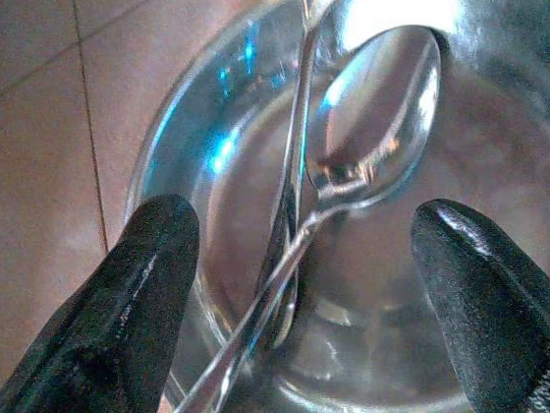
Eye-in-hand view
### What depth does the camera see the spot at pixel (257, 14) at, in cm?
The spot at pixel (257, 14) sits about 16.1 cm away.

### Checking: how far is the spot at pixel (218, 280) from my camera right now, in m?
0.168 m or so.

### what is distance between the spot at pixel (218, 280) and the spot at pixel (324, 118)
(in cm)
About 7.9 cm.

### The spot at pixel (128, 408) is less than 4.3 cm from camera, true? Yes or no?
no

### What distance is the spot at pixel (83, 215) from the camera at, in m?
It's about 0.211 m away.

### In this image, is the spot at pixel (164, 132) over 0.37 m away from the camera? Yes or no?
no

